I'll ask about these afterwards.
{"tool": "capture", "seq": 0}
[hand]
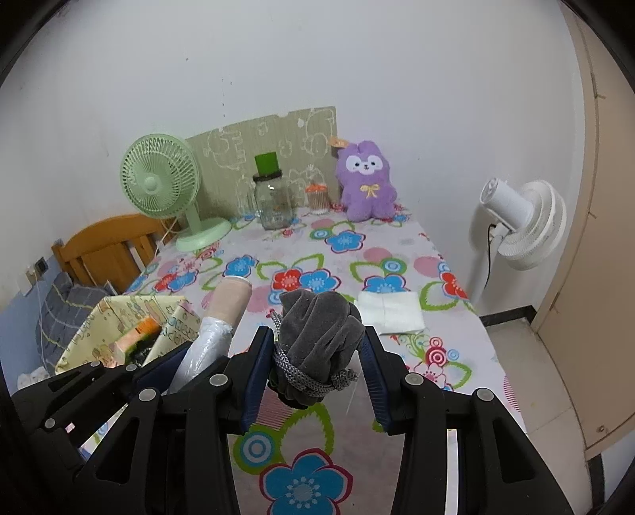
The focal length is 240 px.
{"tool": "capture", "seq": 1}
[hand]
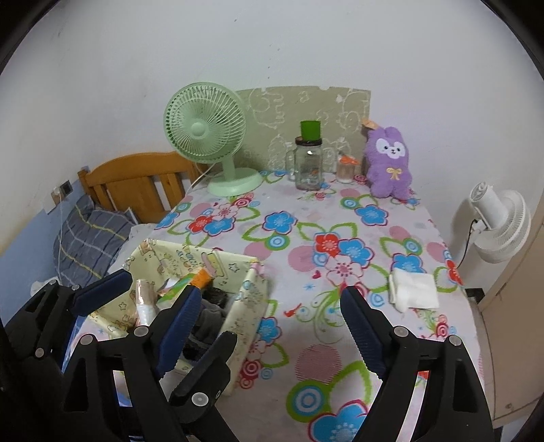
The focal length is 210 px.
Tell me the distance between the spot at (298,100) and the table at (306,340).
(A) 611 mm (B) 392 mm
A
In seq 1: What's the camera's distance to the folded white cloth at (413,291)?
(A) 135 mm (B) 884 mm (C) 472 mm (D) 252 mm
D
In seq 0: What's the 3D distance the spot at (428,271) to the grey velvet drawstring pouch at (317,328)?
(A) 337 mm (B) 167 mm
A
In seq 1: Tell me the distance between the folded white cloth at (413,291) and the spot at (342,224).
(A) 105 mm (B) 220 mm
B
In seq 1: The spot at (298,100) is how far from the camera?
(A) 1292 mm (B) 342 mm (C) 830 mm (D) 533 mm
D
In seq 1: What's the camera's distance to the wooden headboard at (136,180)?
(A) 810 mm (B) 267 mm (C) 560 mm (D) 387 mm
A
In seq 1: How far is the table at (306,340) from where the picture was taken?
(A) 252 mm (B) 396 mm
A
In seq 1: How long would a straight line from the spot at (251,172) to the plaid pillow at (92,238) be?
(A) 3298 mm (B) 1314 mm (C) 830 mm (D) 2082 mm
C
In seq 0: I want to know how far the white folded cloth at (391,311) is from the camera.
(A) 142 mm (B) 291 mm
B
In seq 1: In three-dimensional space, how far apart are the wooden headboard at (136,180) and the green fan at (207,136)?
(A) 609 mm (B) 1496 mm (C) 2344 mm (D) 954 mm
A
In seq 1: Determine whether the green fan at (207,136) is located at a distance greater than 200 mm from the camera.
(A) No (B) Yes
B
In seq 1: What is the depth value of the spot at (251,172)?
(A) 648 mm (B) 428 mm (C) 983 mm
A
